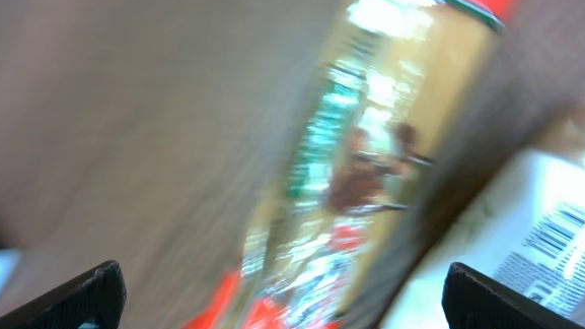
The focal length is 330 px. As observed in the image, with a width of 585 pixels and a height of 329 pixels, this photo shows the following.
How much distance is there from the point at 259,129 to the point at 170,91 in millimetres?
84

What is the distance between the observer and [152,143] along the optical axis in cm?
27.2

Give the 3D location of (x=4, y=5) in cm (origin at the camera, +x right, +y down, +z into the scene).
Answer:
(-27.3, -15.0, 29.9)

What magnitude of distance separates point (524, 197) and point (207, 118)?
209mm

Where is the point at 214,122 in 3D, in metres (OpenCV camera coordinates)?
(-0.061, -0.033, 0.254)

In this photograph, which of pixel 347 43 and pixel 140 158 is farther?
pixel 140 158

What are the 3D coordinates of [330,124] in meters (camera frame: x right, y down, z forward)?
(0.025, -0.027, 0.226)

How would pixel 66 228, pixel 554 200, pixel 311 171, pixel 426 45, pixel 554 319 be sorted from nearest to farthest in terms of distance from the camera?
pixel 554 319, pixel 554 200, pixel 426 45, pixel 311 171, pixel 66 228

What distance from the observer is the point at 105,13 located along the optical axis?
0.28 m

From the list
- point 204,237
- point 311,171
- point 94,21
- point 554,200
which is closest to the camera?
point 554,200

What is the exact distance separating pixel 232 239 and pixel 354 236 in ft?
0.31

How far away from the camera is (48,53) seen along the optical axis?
0.30 meters

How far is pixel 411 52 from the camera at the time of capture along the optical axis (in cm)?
20.6

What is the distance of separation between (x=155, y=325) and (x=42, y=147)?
20.3 centimetres

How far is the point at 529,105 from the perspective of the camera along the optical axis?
0.631 feet

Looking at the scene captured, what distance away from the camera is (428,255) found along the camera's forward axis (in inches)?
8.01

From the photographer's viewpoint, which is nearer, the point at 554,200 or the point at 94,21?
the point at 554,200

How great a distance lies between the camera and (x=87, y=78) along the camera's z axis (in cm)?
29.1

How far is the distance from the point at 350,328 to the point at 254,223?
9.9cm

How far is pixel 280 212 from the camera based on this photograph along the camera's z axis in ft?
0.79

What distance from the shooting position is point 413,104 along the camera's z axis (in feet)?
0.68

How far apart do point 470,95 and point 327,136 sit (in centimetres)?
9.1
